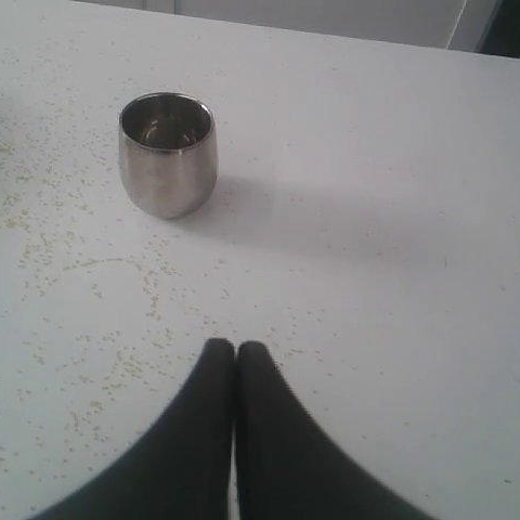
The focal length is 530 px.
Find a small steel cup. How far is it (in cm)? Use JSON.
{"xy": [164, 186], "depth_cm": 38.1}
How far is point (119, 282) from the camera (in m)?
0.381
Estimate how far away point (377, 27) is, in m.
1.052
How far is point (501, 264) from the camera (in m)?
0.412
